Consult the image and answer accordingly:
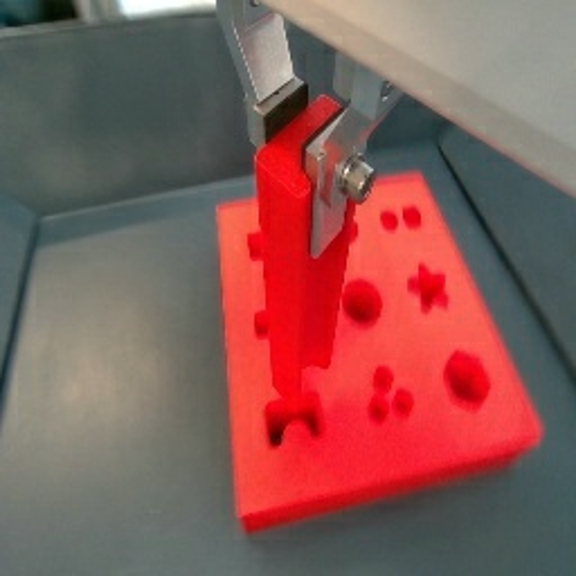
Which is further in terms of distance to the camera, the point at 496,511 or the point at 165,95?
the point at 165,95

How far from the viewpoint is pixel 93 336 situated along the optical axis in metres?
0.35

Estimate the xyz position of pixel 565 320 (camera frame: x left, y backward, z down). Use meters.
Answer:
(-0.279, -0.341, 0.024)

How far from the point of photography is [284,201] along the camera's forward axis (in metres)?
0.13

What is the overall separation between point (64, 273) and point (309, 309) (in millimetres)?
337

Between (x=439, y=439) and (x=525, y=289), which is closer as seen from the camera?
(x=439, y=439)

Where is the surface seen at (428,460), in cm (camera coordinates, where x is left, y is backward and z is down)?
(-10.6, -25.1, 9.3)

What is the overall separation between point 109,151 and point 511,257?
1.540 ft

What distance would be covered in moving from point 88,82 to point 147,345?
22.1cm

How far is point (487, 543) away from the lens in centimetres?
27.1

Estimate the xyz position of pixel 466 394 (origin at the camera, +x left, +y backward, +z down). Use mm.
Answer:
(-160, -302, 70)

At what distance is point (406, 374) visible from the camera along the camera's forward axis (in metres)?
0.28

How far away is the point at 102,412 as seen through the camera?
31.7cm

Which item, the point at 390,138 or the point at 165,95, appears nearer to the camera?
the point at 165,95

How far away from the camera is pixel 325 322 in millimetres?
193

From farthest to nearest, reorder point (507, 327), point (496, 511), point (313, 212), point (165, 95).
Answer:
1. point (165, 95)
2. point (507, 327)
3. point (496, 511)
4. point (313, 212)

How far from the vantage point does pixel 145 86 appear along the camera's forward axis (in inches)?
15.14

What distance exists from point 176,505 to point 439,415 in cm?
21.5

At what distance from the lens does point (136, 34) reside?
14.16 inches

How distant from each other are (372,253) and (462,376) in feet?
0.37

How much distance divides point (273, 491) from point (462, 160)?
1.289 feet

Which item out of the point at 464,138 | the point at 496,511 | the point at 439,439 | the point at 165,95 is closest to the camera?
the point at 439,439

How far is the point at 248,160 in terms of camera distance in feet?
1.49
